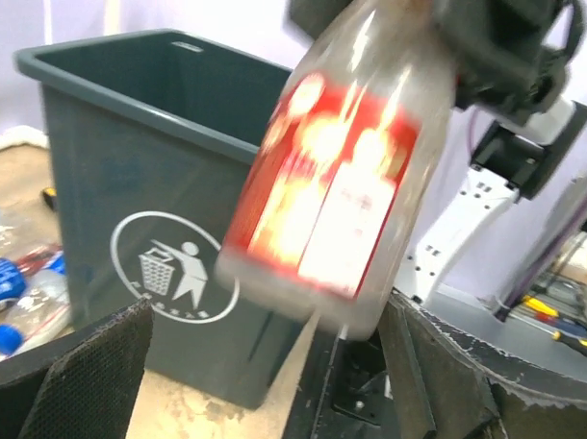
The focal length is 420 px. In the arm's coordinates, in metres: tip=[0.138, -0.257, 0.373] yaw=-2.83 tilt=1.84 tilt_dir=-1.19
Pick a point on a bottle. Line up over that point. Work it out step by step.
Bottle: pixel (327, 183)
Going straight down, the gripper lands at: (272, 300)
Gap right in the picture ≈ 0.004 m
Gap up in the picture ≈ -0.009 m (measured in the arm's xy plane; from this camera angle, the point appears above the landing spot)
Picture right, in the arm's axes = (cos(yaw), sin(yaw)) = (cos(-2.83), sin(-2.83)) = (-0.952, -0.307)
Picture up, in the arm's axes = (-sin(yaw), cos(yaw)) = (0.307, -0.952)
Move = gap right × picture right + gap up × picture up = 0.004 × (-0.952, -0.307) + (-0.009) × (0.307, -0.952) = (-0.007, 0.007) m
New position = tip + move = (0.138, -0.257) + (-0.007, 0.007) = (0.131, -0.250) m
Distance to move = √((-0.007)² + 0.007²) = 0.010 m
Lined up to begin with (within 0.02 m)? 0.010 < 0.02, so yes
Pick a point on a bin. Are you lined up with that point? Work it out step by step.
Bin: pixel (160, 144)
Going straight down, the gripper lands at: (272, 300)
Gap right in the picture ≈ -0.087 m
Gap up in the picture ≈ 0.195 m
Picture right, in the arm's axes = (cos(yaw), sin(yaw)) = (cos(-2.83), sin(-2.83)) = (-0.952, -0.307)
Picture up, in the arm's axes = (-sin(yaw), cos(yaw)) = (0.307, -0.952)
Move = gap right × picture right + gap up × picture up = -0.087 × (-0.952, -0.307) + 0.195 × (0.307, -0.952) = (0.143, -0.159) m
New position = tip + move = (0.138, -0.257) + (0.143, -0.159) = (0.281, -0.416) m
Distance to move = √(0.143² + (-0.159)²) = 0.214 m
Lined up (within 0.02 m)? 0.214 ≥ 0.02, so no
